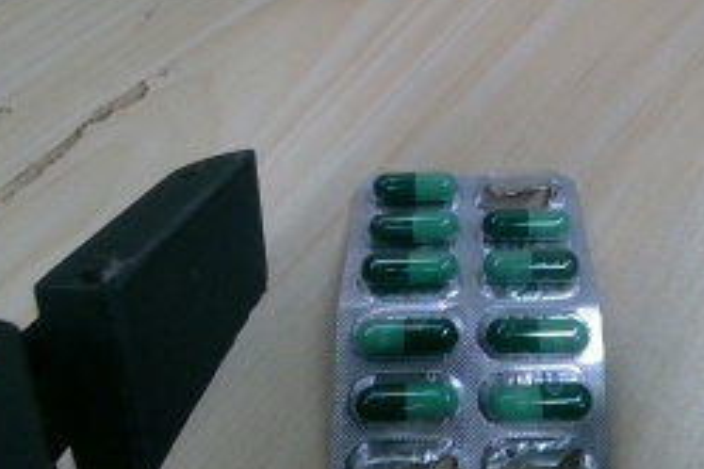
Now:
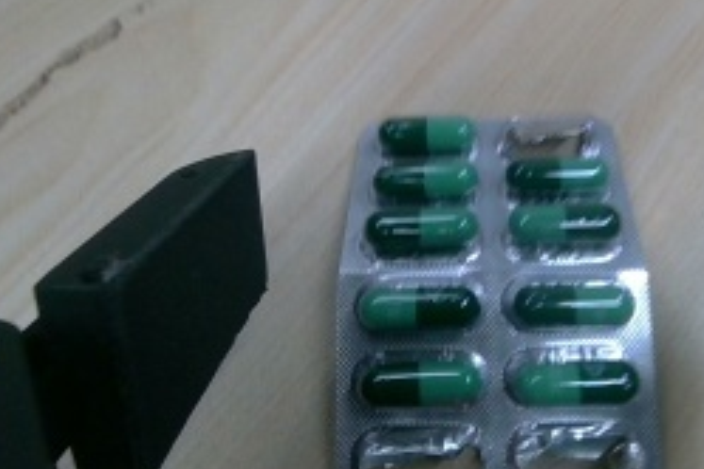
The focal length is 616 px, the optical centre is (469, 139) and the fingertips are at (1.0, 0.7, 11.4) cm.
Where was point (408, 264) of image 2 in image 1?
[397, 299]
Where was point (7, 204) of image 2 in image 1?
[43, 244]
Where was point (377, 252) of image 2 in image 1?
[371, 289]
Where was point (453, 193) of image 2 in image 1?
[437, 239]
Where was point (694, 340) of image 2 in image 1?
[643, 366]
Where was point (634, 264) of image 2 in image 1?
[589, 301]
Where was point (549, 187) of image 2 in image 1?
[519, 235]
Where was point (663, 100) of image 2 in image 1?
[619, 160]
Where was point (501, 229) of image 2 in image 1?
[477, 270]
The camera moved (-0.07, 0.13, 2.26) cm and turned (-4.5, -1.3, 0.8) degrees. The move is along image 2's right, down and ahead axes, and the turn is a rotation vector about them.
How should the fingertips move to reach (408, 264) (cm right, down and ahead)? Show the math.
Match in image 1: (397, 299)
Lens distortion: small
Without the rotation = (397, 299) rotated by (4.5, 1.3, -0.8) degrees = (414, 249)
Disparity in y = 249 - 264 = -15 px
Pixels from centre = 249 - 139 = 110 px
Depth = (focal length * move down - pixels from centre * move ahead) / disparity = (616 * 0.13 - 110 * 2.26) / (-15) = (80.08 - 248.6) / (-15) = -168.52 / (-15) = 11.2 cm
Right of the camera = (x - centre x) * depth / focal length = (408 - 469) * 11.2 / 616 = -1.1 cm
Down from the camera = (y - centre y) * depth / focal length = (264 - 139) * 11.2 / 616 = 2.3 cm
From the fingertips = (right, down, depth) - fingertips = (-1.1, 2.3, 11.2) - (1.0, 0.7, 11.4) = (-2.1, 1.6, -0.2) cm
Is that point where the fingertips would close? maybe
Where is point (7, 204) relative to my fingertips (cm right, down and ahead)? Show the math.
Match in image 1: (43, 244)
Lens distortion: small
Without the rotation = (43, 244) rotated by (4.5, 1.3, -0.8) degrees = (69, 199)
Disparity in x = 69 - 7 = 62 px
Pixels from centre = 69 - 469 = -400 px
Depth = (focal length * move right - pixels from centre * move ahead) / disparity = (616 * (-0.07) - (-400) * 2.26) / 62 = (-43.12 - (-904)) / 62 = 860.88 / 62 = 13.9 cm
Right of the camera ≈ -10.6 cm
Down from the camera ≈ 1.5 cm
From the fingertips = (right, down, depth) - fingertips = (-10.6, 1.5, 13.9) - (1.0, 0.7, 11.4) = (-11.6, 0.8, 2.5) cm
Is that point where the fingertips would close? no
